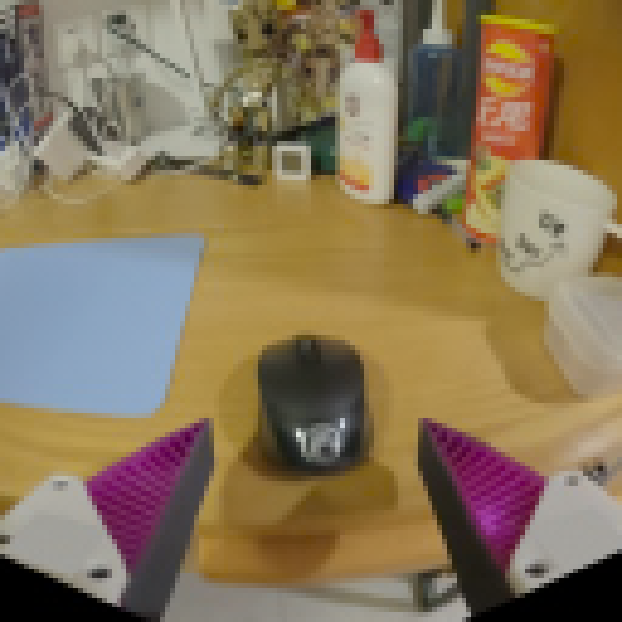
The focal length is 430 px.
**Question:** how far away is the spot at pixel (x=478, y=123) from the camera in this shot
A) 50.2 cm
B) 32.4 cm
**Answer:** B) 32.4 cm

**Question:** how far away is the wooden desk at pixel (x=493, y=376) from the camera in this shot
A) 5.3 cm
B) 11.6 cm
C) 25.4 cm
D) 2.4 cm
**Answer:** C) 25.4 cm

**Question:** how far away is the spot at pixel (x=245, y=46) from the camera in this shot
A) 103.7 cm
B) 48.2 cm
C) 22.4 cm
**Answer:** B) 48.2 cm

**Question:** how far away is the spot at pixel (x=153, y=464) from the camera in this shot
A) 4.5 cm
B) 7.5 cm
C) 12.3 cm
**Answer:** C) 12.3 cm

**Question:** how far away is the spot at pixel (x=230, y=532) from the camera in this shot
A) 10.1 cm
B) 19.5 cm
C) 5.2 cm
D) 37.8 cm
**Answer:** B) 19.5 cm

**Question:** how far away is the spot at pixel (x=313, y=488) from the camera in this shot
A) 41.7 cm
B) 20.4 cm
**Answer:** B) 20.4 cm

